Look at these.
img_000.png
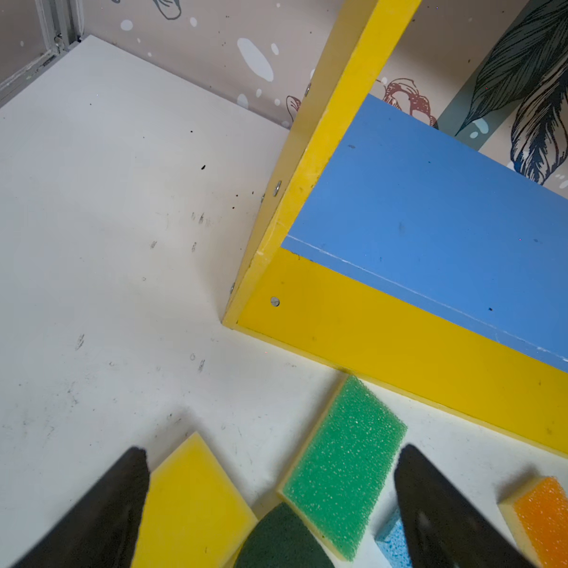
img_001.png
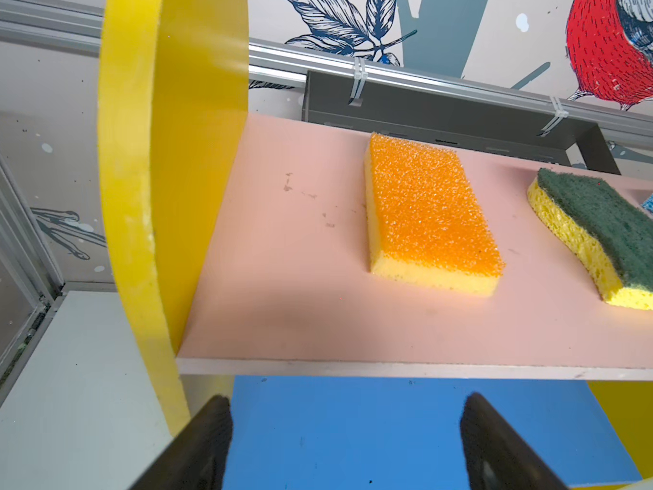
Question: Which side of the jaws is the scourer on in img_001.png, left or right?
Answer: Right

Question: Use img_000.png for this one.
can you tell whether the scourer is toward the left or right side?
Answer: Left

